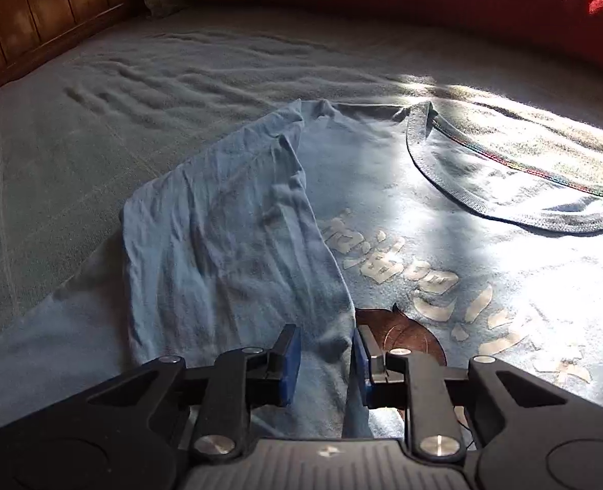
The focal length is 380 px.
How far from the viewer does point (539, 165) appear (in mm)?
238

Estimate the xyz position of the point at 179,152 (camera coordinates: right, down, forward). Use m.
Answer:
(-0.106, -0.079, 0.313)

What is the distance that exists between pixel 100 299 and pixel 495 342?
8.42 inches

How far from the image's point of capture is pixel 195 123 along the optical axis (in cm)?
35.2

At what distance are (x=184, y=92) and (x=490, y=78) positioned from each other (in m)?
0.35

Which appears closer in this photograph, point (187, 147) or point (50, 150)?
point (187, 147)

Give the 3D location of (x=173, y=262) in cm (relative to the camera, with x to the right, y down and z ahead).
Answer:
(-7.3, 1.0, 21.1)

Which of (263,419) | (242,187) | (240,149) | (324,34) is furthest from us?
(324,34)

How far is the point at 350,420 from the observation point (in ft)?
0.45

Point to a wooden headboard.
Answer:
[8, 13]

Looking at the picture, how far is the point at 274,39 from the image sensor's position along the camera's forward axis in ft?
1.72

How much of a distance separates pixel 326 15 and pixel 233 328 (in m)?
0.60

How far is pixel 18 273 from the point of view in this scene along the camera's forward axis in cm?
23.7

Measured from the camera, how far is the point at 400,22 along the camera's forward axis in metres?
0.52

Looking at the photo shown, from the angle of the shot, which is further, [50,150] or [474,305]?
[50,150]

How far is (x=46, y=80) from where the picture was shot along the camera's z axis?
64.7 cm

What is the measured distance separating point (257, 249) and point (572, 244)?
18.4 centimetres

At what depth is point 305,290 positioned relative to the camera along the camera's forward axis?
7.15 inches
